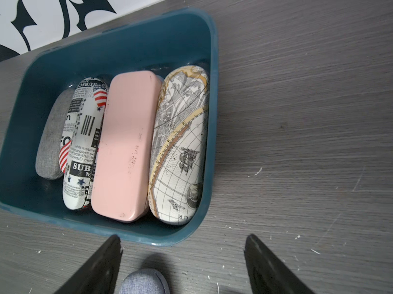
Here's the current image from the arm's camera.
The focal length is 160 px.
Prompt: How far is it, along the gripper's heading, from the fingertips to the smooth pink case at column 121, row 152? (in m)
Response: About 0.102 metres.

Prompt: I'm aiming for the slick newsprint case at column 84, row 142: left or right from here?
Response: Left, I think.

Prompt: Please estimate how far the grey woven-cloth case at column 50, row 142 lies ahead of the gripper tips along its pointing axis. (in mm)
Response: I'd say 191 millimetres.

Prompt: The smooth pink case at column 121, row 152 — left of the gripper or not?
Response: yes

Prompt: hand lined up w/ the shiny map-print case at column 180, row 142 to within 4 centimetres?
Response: yes

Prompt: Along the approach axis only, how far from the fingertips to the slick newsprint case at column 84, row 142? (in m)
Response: Approximately 0.121 metres.

